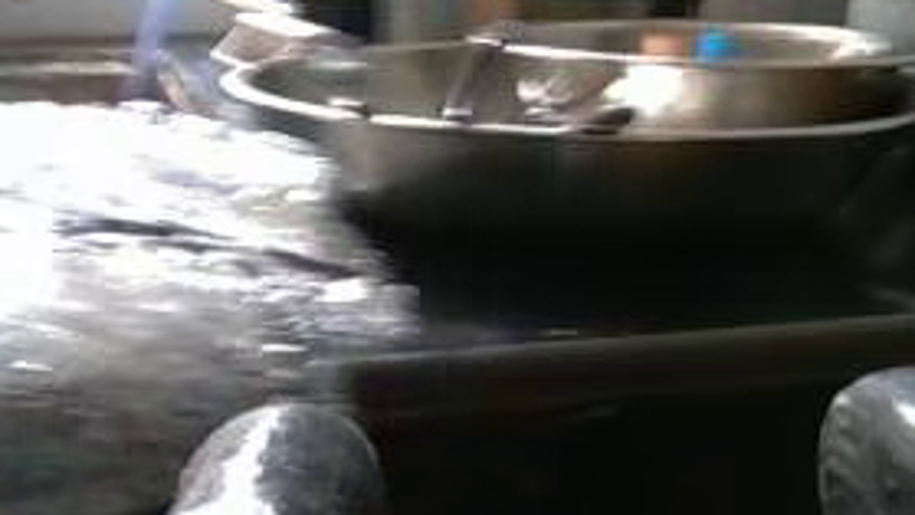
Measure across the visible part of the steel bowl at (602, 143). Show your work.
Actual size: about 14.0 cm
Opposite edges: (281, 129), (887, 156)
Size in the image = sqrt((887 - 281)^2 + (156 - 129)^2) = 607 px
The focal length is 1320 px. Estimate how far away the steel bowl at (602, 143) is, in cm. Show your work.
Distance from the camera = focal length * actual size / size in the image = 1320 * 14.0 / 607 = 30.4 cm
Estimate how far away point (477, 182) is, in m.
0.281
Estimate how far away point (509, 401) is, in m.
0.243
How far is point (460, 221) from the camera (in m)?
0.287
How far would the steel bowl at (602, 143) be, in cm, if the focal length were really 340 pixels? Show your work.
Distance from the camera = focal length * actual size / size in the image = 340 * 14.0 / 607 = 7.8 cm
